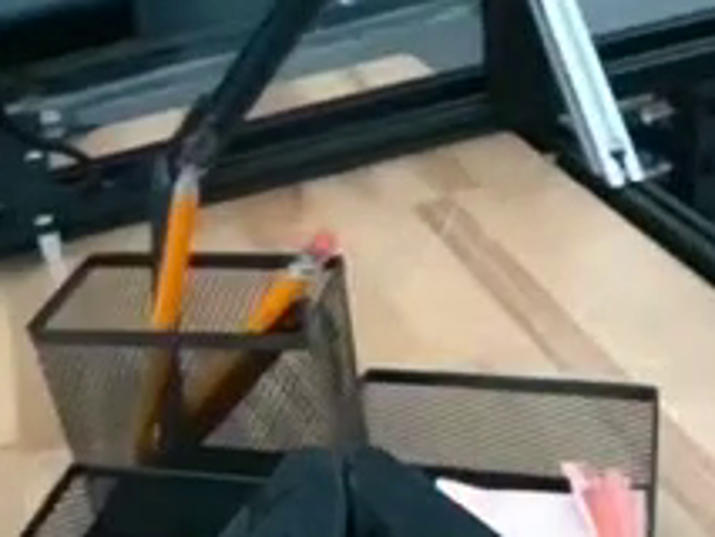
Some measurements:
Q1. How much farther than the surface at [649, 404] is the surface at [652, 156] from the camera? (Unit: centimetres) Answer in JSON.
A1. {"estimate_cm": 37.3}

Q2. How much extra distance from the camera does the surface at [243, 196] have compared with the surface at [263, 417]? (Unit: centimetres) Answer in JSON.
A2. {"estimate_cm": 28.5}

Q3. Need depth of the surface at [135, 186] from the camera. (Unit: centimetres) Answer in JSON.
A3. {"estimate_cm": 66.9}

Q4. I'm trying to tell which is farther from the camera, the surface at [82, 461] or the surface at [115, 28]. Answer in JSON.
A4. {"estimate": "surface at [115, 28]"}

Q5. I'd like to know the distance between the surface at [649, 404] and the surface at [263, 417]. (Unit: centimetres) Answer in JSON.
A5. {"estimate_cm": 13.5}

